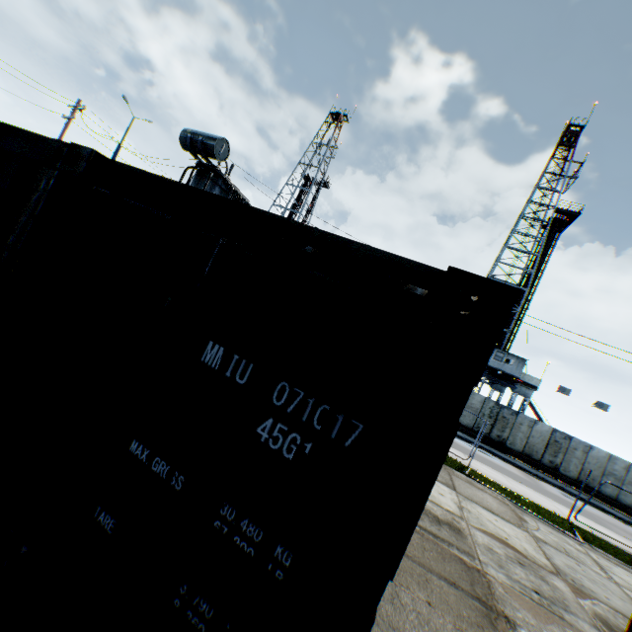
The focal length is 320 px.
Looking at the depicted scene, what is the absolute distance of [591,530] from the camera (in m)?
11.8

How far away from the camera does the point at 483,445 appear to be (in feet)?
76.9

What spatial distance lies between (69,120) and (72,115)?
0.44 m

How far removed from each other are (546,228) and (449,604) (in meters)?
39.6

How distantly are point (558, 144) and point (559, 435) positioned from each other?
32.2 m

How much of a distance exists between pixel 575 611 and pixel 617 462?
80.4 ft

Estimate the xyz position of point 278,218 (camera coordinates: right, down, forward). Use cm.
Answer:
(-18, -47, 152)

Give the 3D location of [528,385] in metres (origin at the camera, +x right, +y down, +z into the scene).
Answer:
(19.57, 6.40, 29.06)

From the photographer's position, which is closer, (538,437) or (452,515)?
(452,515)

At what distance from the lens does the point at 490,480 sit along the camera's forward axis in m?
12.4

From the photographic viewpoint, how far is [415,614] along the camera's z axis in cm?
378

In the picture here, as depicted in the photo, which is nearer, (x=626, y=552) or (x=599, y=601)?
(x=599, y=601)

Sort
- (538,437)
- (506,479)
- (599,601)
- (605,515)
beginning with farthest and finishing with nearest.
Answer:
1. (538,437)
2. (605,515)
3. (506,479)
4. (599,601)

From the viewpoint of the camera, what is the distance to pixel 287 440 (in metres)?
1.30

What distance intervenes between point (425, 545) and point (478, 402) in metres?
23.5

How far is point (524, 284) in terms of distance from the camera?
34.1 metres

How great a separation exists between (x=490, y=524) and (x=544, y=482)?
17.8 metres

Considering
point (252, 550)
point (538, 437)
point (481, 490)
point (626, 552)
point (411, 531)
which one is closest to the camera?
point (411, 531)

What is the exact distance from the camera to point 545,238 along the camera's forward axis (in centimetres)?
3356

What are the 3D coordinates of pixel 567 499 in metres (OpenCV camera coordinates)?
(14.65, 10.68, 18.42)

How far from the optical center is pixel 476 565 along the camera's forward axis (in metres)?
5.61

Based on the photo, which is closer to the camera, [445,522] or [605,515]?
[445,522]

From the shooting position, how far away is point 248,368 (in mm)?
1410
